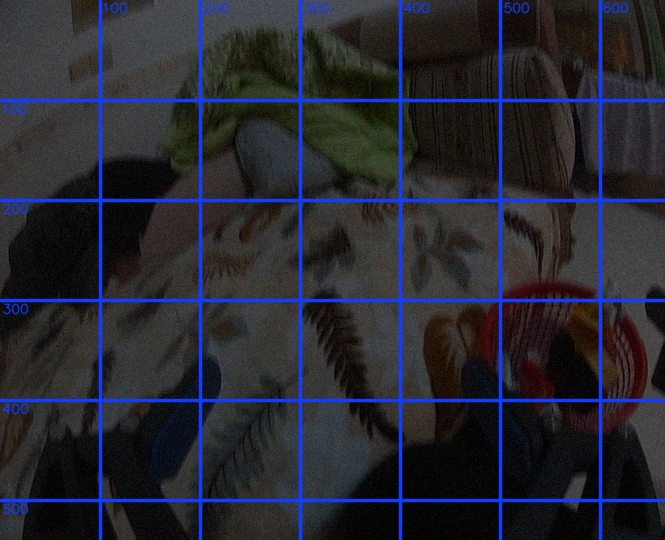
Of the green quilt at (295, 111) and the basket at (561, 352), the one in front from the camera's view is the basket.
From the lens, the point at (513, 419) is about 6.7 centimeters away.
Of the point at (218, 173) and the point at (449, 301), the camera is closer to the point at (449, 301).
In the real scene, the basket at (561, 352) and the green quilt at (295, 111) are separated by 81.1 centimeters, point to point.
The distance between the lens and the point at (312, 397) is 26.9 centimeters.
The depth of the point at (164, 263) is 64.7 centimeters.
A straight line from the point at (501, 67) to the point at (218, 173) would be 80.2 centimeters long.
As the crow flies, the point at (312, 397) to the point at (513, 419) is 22.9 centimeters.
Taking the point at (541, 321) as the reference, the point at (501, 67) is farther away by 16.8 centimeters.
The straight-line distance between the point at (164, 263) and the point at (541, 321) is 76.7 centimeters.
